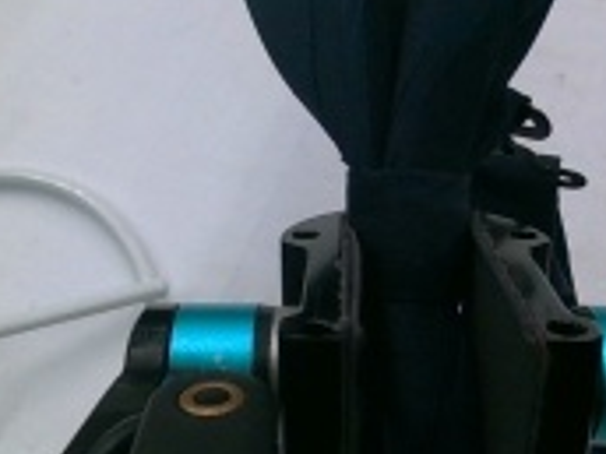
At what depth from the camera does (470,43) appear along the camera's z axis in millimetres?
82

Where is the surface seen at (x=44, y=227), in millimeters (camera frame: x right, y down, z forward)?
(-83, 0, 250)

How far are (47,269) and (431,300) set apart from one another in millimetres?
178

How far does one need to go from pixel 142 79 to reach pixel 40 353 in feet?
0.326

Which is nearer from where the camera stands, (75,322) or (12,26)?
(75,322)

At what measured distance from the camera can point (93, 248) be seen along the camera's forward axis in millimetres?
243

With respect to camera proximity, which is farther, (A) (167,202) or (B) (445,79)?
(A) (167,202)

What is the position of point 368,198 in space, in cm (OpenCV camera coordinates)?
(0.8, -0.3, 8.9)

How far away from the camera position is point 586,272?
8.24 inches

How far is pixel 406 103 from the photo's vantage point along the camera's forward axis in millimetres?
84

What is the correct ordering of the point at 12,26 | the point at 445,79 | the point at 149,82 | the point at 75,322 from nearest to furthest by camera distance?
the point at 445,79 → the point at 75,322 → the point at 149,82 → the point at 12,26

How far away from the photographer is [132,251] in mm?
237

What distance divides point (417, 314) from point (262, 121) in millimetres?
168

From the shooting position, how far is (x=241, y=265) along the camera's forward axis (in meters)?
0.231

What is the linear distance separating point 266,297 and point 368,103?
0.144m

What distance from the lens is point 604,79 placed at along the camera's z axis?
0.769ft

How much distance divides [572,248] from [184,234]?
11.6 cm

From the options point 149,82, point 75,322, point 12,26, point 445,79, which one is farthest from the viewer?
point 12,26

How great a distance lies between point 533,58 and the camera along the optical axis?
0.795 feet

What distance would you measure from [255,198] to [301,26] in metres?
0.152

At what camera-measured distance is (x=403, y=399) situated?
0.291ft

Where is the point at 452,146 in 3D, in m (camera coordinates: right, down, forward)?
(0.017, -0.009, 0.086)

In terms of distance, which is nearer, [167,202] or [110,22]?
[167,202]
